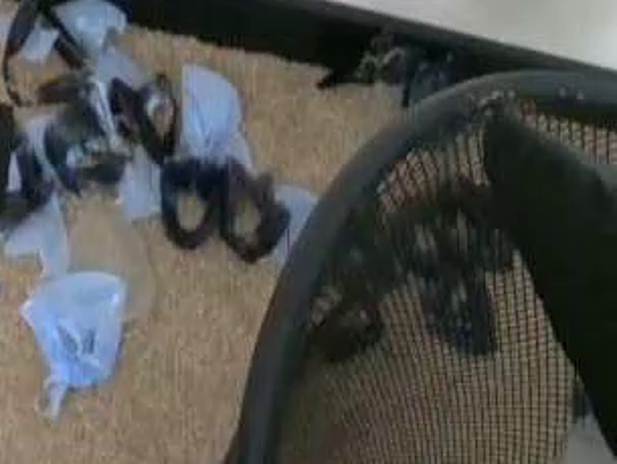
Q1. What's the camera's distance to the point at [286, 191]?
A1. 19.0 inches.

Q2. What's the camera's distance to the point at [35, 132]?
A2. 16.3 inches.

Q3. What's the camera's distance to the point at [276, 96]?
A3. 20.1 inches.

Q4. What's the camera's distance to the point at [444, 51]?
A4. 21.4 inches.

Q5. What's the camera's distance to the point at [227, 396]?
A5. 16.4 inches.

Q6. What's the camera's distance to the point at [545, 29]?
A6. 21.7 inches.

